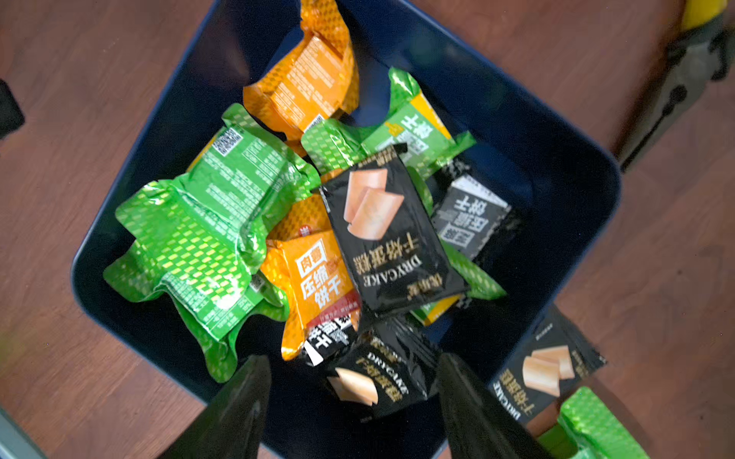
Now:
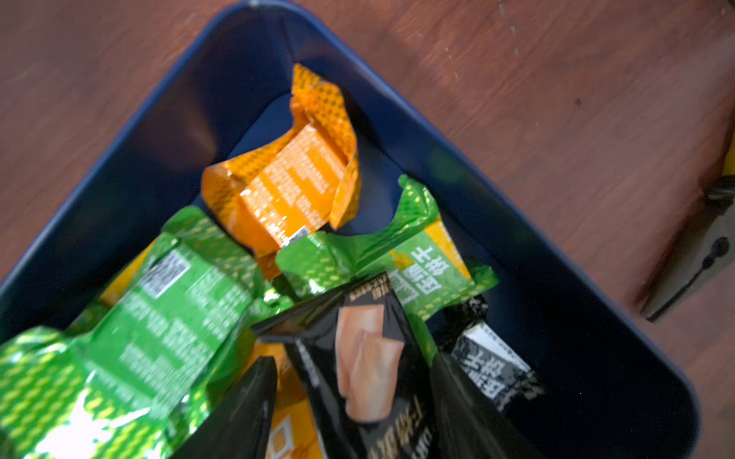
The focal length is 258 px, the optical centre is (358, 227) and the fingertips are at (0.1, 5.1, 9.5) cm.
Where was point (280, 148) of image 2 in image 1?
[296, 58]
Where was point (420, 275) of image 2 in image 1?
[410, 139]
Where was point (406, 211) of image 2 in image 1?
[397, 98]
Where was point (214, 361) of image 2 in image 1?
[266, 200]
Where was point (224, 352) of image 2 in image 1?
[272, 197]
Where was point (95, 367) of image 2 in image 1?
[192, 197]
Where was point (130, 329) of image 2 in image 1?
[210, 174]
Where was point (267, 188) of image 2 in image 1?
[290, 90]
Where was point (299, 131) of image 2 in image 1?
[309, 42]
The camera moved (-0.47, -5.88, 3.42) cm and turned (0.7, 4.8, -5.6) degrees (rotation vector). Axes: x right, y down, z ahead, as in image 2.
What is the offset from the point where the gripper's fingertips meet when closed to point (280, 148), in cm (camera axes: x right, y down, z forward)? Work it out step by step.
Same point in image 1: (296, 58)
Lens distortion: small, but non-square pixels can throw off triangulation
Estimated depth ≈ 10.4 cm
Right of the camera ≈ -3.1 cm
Down from the camera ≈ -2.9 cm
From the fingertips = (right, down, depth) - fingertips = (-3.1, -2.9, 10.4) - (0.1, 5.1, 9.5) = (-3.2, -8.0, 0.9) cm
If I closed now, would that point be between the fingertips? no
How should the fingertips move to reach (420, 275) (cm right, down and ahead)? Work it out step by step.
Same point in image 1: (410, 139)
Lens distortion: small, but non-square pixels can throw off triangulation
Estimated depth ≈ 10.5 cm
Right of the camera ≈ 2.5 cm
Down from the camera ≈ 1.8 cm
From the fingertips = (right, down, depth) - fingertips = (2.5, 1.8, 10.5) - (0.1, 5.1, 9.5) = (2.4, -3.3, 1.0) cm
If I closed now, would that point be between the fingertips? no
